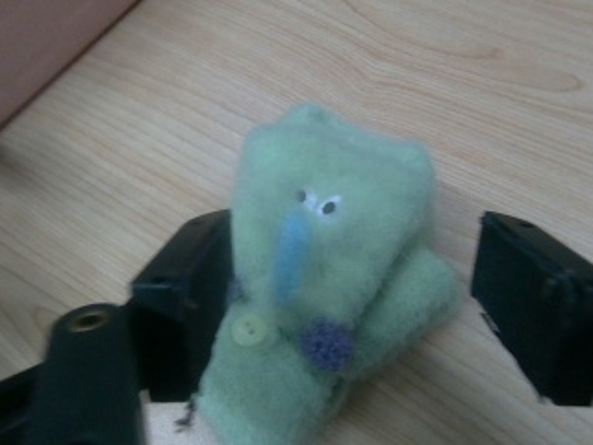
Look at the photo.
In this image, the depth of the green gloves located at 330,230 is roughly 4.9 inches.
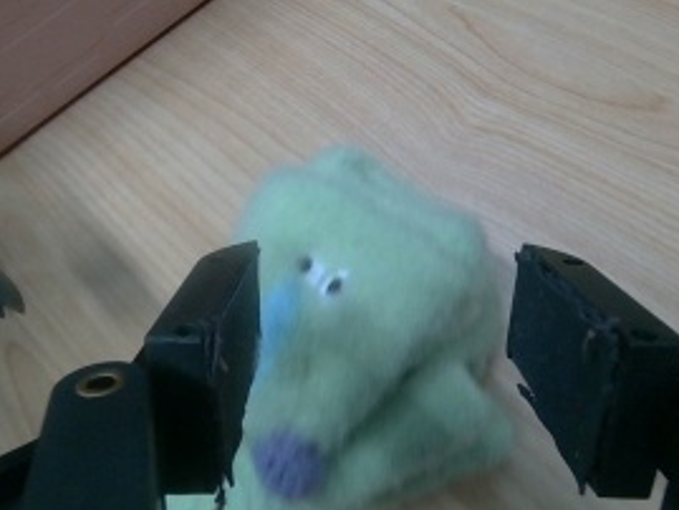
In this image, the depth of the tub wall located at 36,56 is roughly 9.3 inches.
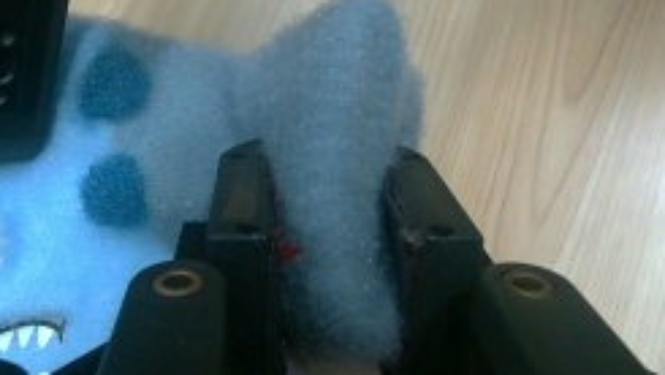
In this image, the depth of the spot at 169,237 is roughly 3.9 inches.
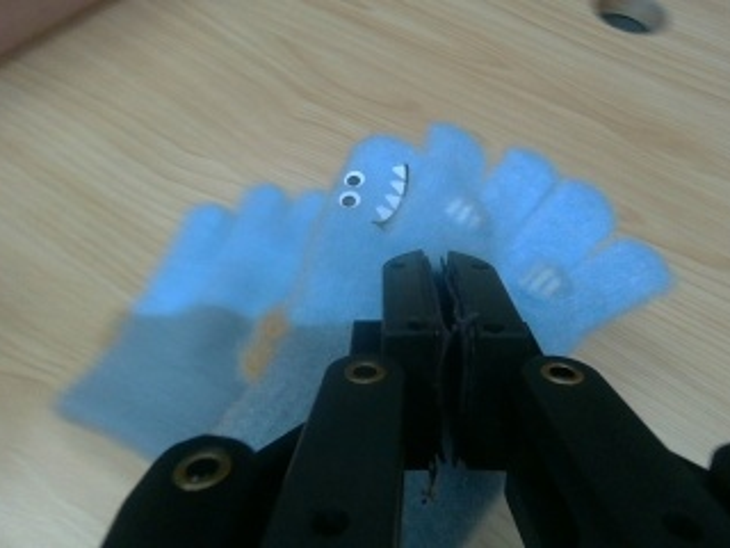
In this image, the depth of the spot at 42,250 is roughly 8.8 inches.
